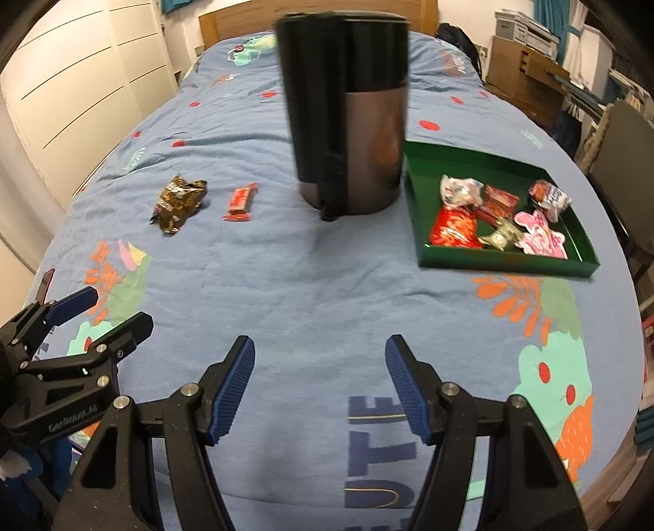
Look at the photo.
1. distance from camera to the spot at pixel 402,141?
It's about 0.25 m away.
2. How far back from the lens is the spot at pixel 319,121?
The depth is 0.16 m.
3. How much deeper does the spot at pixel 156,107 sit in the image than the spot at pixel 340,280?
Roughly 0.85 m.
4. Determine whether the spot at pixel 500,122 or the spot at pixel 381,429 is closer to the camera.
It's the spot at pixel 381,429.
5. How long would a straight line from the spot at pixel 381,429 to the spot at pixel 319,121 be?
~0.24 m
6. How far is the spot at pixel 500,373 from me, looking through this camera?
Estimated at 0.17 m.
